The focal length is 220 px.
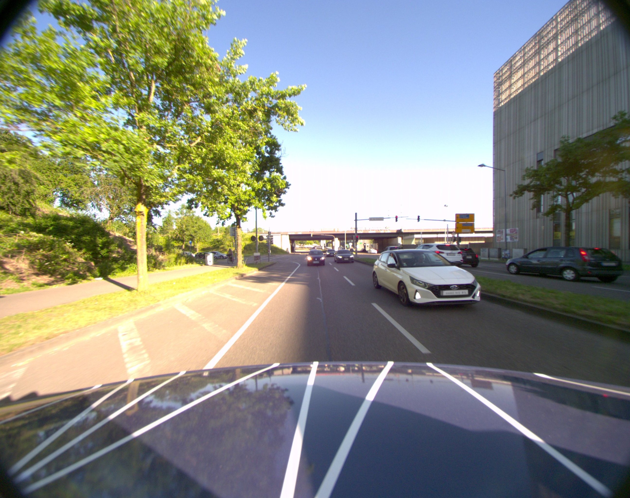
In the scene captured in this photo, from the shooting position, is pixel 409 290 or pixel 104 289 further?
pixel 104 289

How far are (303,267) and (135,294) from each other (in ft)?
43.7

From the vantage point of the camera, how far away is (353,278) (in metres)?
12.2

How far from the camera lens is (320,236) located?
74810mm

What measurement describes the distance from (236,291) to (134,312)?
12.2 ft

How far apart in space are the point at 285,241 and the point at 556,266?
67.1 meters

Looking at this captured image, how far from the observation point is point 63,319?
553cm

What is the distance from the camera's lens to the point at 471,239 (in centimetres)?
5920

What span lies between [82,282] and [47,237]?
3729mm

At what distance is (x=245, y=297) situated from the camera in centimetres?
805

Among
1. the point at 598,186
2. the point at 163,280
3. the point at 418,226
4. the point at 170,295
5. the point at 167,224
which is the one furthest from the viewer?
the point at 418,226

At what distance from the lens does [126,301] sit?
7088 mm

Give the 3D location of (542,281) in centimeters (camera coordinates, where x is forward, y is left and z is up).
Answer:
(998, -1022, -137)

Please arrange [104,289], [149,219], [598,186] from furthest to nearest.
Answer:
[149,219]
[598,186]
[104,289]

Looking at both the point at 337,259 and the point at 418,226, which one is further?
the point at 418,226

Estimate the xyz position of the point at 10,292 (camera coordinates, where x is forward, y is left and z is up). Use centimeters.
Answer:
(805, 1111, -149)

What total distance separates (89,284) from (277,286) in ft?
29.2

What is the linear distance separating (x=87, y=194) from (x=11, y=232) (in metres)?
10.3

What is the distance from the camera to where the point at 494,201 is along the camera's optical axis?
32900 millimetres

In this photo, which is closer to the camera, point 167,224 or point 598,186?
point 598,186

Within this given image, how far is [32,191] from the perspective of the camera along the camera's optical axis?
1212 cm

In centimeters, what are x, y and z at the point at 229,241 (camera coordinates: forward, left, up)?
(7035, 2768, 314)

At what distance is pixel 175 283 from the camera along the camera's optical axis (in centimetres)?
1089
